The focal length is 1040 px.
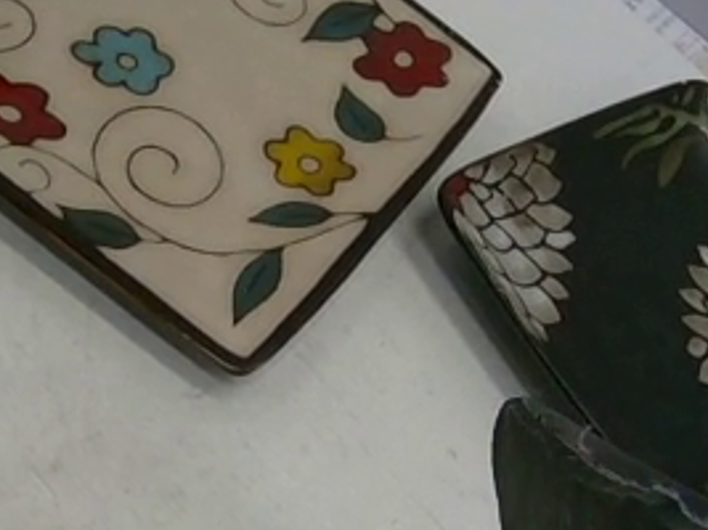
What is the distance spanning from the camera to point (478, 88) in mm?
451

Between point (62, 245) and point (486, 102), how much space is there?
20.1cm

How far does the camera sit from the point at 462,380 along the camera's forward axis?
382 millimetres

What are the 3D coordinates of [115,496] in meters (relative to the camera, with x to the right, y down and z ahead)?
(-0.072, 0.070, 0.303)

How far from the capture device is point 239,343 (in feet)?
1.09

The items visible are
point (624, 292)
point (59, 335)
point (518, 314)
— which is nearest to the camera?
point (59, 335)

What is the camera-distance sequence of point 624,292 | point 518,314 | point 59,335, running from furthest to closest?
1. point 624,292
2. point 518,314
3. point 59,335

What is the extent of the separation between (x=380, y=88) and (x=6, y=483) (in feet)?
0.75

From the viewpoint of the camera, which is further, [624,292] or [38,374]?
[624,292]

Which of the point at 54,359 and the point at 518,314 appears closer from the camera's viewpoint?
the point at 54,359

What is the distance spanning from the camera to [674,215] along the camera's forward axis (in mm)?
467

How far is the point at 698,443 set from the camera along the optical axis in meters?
0.40

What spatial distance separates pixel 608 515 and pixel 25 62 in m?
0.32

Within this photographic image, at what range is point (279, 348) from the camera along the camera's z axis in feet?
1.10

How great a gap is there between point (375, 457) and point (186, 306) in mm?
81

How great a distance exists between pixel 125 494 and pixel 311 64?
20.3 centimetres

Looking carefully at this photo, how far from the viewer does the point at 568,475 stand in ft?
0.40

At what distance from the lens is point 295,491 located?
0.33 meters

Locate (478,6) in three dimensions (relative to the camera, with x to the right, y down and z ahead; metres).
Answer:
(0.059, -0.124, 0.516)

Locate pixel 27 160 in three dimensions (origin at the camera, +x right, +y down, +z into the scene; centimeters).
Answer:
(-10.9, -3.5, 34.0)

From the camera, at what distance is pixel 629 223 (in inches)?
17.80
